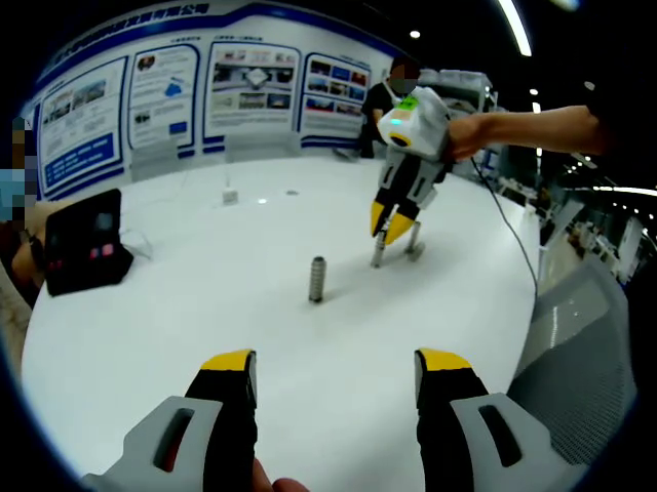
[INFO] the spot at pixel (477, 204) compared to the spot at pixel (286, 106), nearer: the spot at pixel (477, 204)
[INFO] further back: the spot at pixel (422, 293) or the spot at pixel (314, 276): the spot at pixel (422, 293)
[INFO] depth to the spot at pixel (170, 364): 0.142 m
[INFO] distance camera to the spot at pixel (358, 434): 0.123 m
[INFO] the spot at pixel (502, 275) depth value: 0.332 m
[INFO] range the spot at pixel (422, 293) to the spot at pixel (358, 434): 0.200 m
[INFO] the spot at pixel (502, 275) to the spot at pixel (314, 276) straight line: 0.372 m
